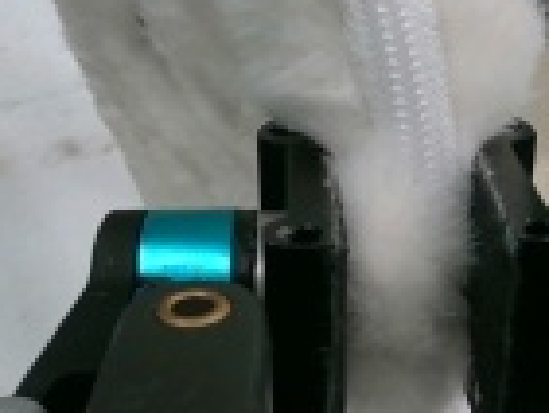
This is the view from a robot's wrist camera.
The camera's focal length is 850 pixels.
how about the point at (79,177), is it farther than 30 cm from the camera yes
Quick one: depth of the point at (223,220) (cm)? 9.5 cm
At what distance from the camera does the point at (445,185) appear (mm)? 100 mm
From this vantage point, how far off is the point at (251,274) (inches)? 3.6 in
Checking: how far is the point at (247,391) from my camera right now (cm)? 6.2 cm
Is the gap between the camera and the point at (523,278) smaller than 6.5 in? yes
